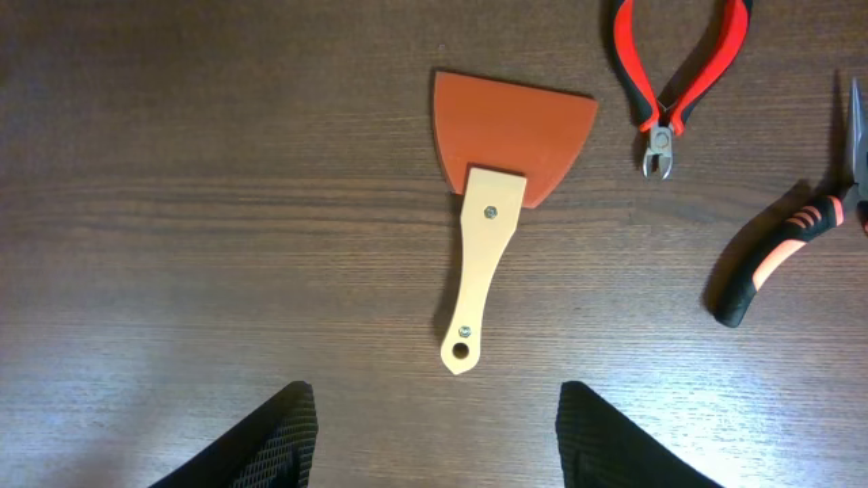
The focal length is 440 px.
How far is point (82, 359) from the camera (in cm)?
32.8
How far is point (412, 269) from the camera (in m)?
0.29
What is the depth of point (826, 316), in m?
0.27
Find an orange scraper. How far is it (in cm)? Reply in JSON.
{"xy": [510, 128], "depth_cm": 26.5}
